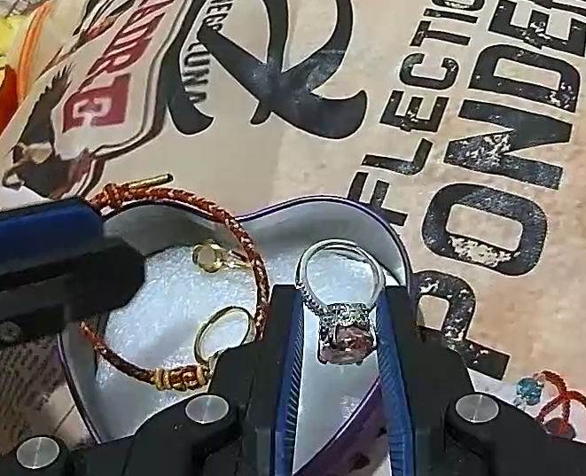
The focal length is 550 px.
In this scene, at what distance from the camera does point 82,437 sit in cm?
15.5

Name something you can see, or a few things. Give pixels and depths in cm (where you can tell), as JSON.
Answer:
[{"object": "heart-shaped tin", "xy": [393, 245], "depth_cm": 14.5}, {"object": "silver ring", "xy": [344, 302]}]

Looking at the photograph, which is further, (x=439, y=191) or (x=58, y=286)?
(x=439, y=191)

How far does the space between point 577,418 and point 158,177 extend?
17.4 centimetres

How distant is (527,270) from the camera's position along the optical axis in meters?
0.163

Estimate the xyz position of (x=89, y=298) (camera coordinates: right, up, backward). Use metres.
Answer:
(-0.047, -0.015, -0.122)

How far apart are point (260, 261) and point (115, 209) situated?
0.047 meters

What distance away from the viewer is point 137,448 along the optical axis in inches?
2.96

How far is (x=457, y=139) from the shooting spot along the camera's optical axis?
0.185 m

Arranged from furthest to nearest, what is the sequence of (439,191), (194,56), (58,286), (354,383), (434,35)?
(194,56) > (434,35) > (439,191) > (354,383) > (58,286)

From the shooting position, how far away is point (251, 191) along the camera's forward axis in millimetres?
204

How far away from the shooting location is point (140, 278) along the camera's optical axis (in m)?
0.130

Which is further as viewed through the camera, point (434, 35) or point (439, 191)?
point (434, 35)

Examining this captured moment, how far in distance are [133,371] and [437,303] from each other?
3.65 inches

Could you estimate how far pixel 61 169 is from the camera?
0.771 ft

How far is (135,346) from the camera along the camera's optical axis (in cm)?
15.1

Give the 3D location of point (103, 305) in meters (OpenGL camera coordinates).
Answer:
(-0.045, -0.017, -0.126)
